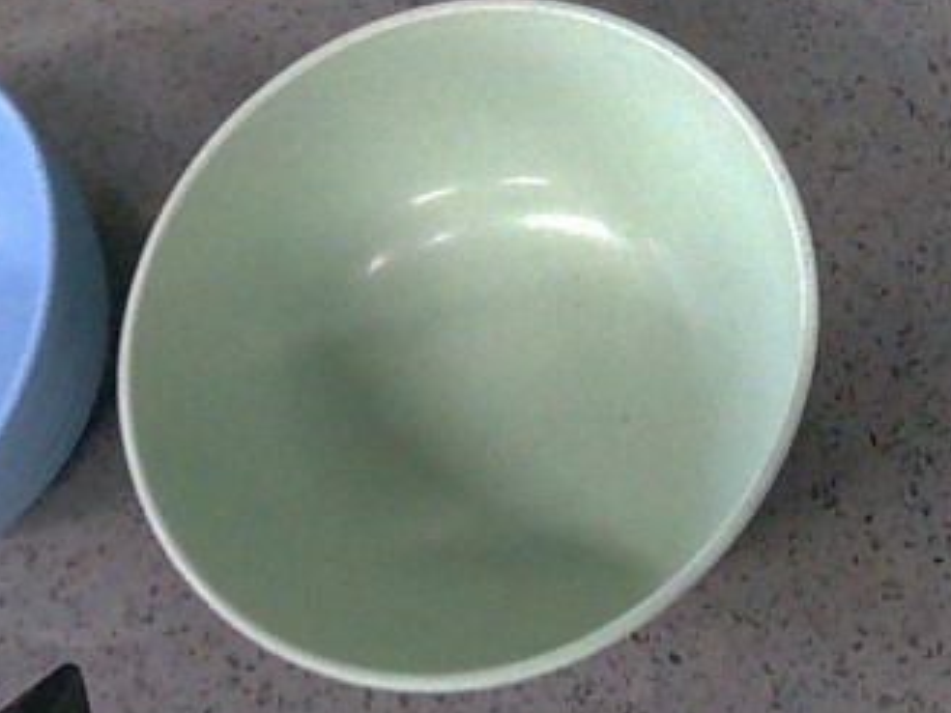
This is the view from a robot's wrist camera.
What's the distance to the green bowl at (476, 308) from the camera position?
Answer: That's 10.4 inches.
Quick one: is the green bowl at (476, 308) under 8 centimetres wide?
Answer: no
